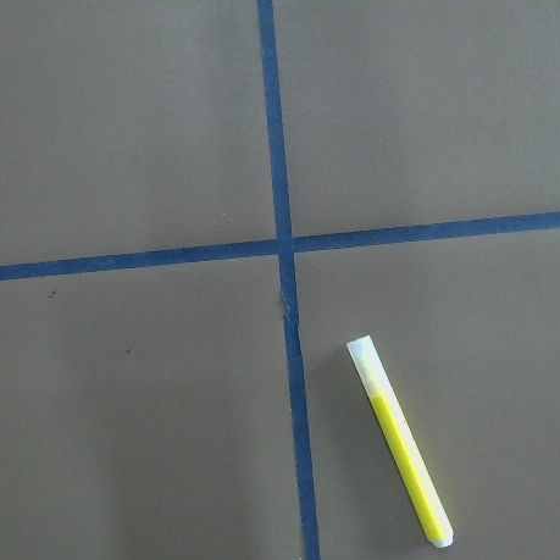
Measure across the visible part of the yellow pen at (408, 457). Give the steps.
Real size ≈ 13.3 cm
Edge pixels: (359, 339), (444, 545)
Size in the image = √((444 − 359)² + (545 − 339)²) = 223 px
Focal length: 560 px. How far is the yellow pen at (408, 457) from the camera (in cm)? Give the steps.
Distance = focal length × real size ÷ size in the image = 560 × 13.3 ÷ 223 = 33.4 cm
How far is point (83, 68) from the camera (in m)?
0.390
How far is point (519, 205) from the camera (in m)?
0.357
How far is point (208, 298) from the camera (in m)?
0.372
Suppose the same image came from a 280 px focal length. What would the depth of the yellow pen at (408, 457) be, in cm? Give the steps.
Distance = focal length × real size ÷ size in the image = 280 × 13.3 ÷ 223 = 16.7 cm
